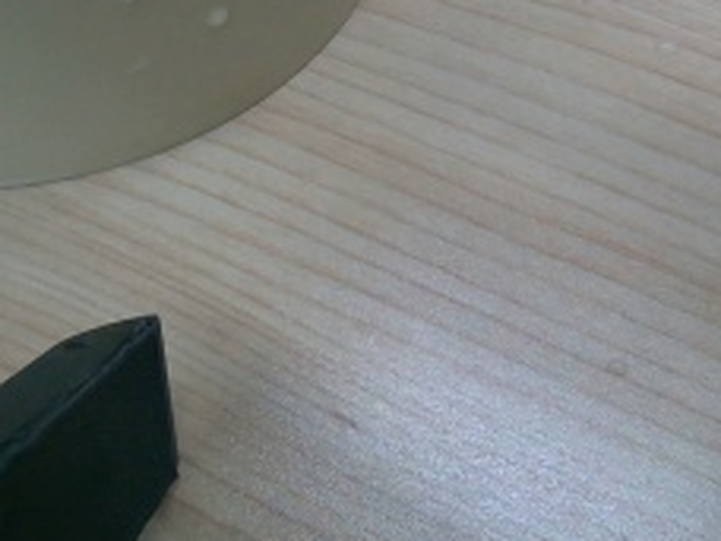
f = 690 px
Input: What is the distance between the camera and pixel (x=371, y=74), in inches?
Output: Maybe 5.2 inches.
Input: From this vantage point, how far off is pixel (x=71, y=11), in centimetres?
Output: Its depth is about 9.9 centimetres.
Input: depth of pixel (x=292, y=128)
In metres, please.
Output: About 0.128 metres.
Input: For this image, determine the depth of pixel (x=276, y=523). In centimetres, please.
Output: About 9.6 centimetres from the camera.
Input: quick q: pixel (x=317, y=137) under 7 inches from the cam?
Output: yes
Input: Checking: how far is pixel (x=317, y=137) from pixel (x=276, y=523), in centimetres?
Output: The distance is about 6.7 centimetres.
